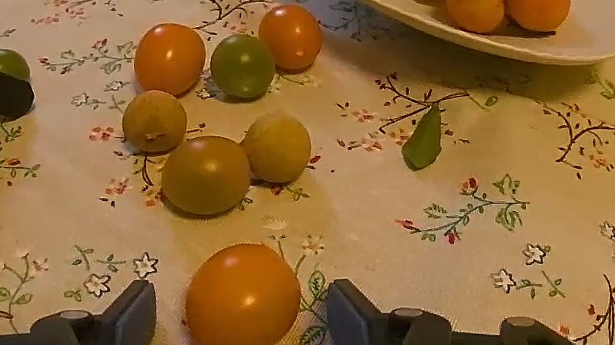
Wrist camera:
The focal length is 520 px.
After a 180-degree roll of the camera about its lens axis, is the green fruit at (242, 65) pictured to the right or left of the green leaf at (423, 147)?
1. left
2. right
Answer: 2
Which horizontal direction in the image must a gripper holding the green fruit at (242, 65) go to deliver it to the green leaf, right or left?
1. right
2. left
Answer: 1
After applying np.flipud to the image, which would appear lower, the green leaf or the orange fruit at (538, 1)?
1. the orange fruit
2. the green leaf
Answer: 1
